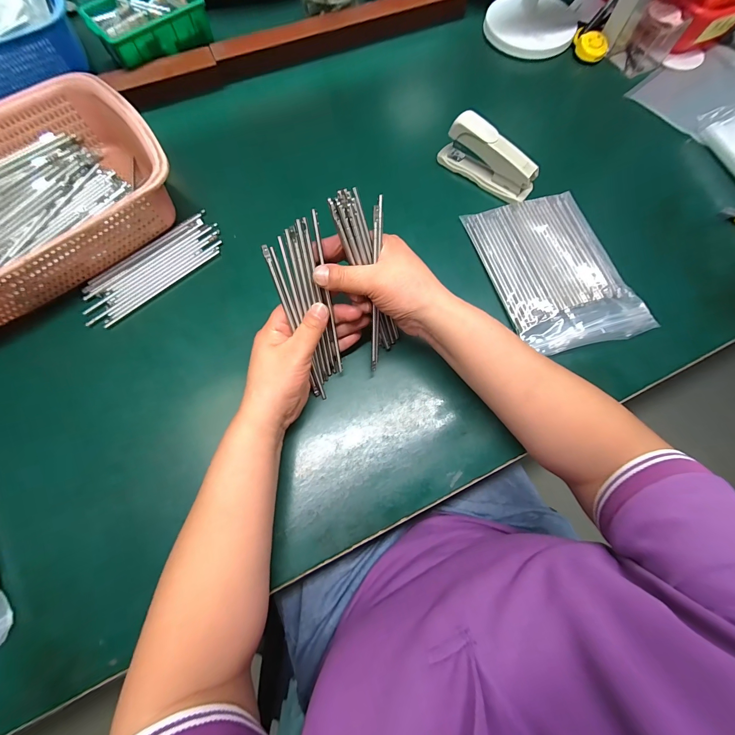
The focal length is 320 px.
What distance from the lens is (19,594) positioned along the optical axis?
264 mm

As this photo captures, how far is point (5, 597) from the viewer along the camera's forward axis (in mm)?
258

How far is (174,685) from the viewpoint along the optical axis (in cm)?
19.5

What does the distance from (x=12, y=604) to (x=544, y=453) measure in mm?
456

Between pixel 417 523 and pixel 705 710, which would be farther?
pixel 417 523

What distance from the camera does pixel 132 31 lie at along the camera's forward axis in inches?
16.70

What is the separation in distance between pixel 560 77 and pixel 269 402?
67.8 cm

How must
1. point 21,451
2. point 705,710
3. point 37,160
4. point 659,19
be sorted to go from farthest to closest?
point 659,19
point 37,160
point 21,451
point 705,710

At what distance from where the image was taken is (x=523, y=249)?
369 millimetres

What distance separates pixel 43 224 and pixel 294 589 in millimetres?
522

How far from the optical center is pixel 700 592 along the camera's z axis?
0.570ft

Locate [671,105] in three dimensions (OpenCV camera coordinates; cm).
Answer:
(55.7, -48.1, 58.0)

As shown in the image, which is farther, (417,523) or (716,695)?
(417,523)

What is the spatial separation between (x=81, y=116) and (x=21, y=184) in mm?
109

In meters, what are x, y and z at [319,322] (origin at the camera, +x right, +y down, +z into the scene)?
(-0.041, -0.039, 0.271)

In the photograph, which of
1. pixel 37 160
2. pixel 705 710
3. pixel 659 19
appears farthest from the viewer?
pixel 659 19

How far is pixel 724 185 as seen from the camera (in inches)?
16.41

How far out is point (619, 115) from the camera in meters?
0.48

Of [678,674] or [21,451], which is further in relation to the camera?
[21,451]

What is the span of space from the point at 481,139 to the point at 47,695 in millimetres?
657

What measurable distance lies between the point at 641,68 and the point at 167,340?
0.79 m

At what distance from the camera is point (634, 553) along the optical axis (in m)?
0.22

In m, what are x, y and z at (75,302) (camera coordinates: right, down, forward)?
(-0.326, -0.073, 0.353)
